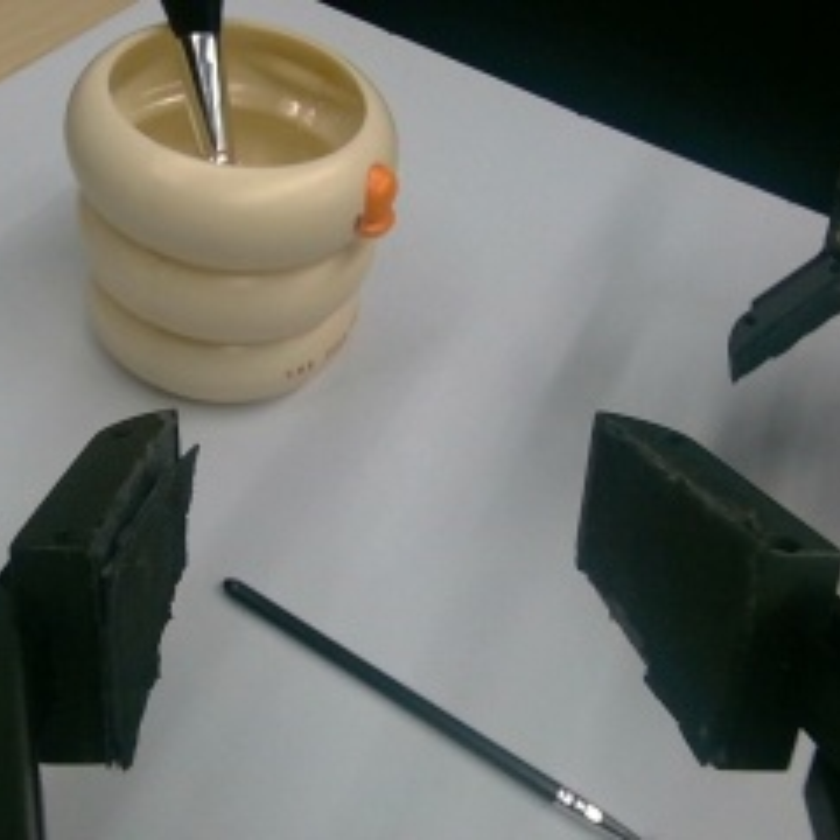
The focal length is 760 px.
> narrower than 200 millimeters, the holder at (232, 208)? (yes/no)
yes
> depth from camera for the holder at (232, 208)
8.1 inches
